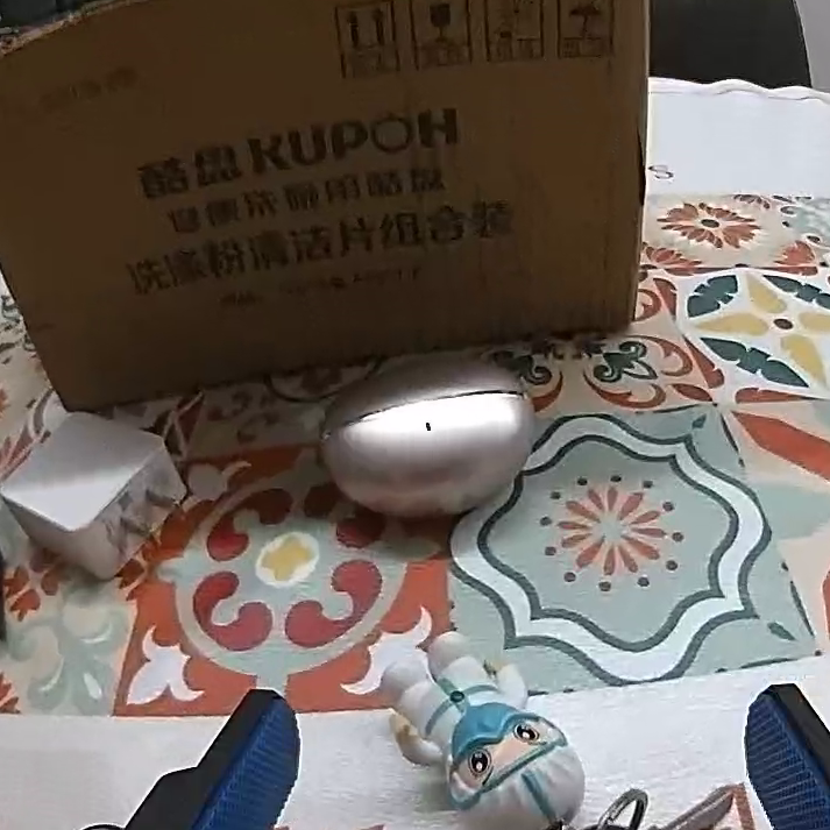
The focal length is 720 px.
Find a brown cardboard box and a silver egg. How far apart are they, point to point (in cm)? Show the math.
Brown cardboard box: pixel (362, 149), depth ≈ 19.5 cm
Silver egg: pixel (433, 433), depth ≈ 18.8 cm
Offset in the image plane ≈ 9.2 cm
Depth offset = 19.5 - 18.8 = 0.7 cm
Straight-line distance = √(offset in the image plane² + depth offset²) = √(9.2² + 0.7²) = 9.2 cm
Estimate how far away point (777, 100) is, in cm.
52.8
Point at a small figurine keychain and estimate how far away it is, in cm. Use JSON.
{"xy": [510, 764], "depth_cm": 12.5}
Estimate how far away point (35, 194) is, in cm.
17.9
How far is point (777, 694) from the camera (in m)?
0.10
